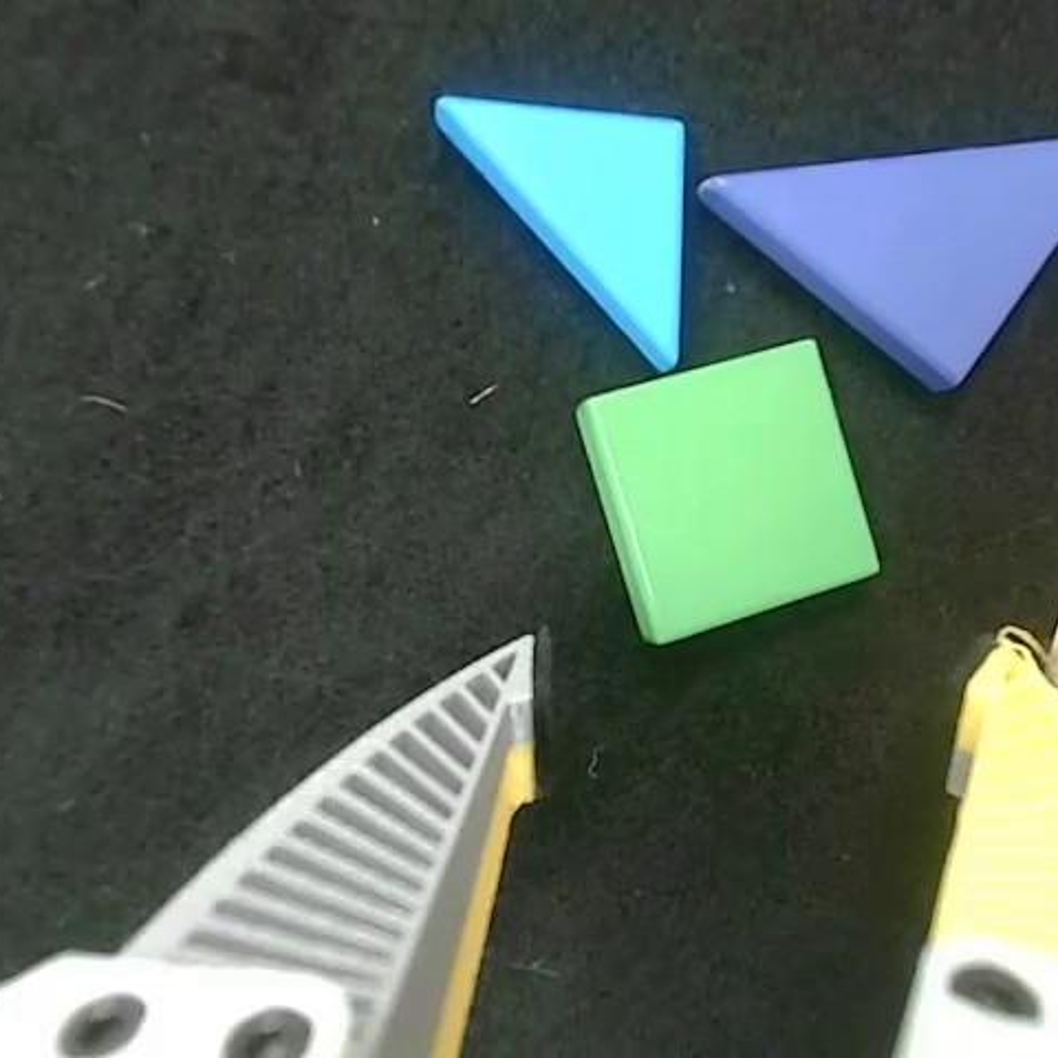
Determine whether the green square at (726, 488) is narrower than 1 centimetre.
no
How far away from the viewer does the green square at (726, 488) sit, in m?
around 0.139 metres
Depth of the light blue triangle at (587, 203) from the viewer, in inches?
around 5.4 inches
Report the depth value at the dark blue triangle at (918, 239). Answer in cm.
around 14.4 centimetres
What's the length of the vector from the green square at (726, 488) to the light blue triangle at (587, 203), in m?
around 0.043 metres
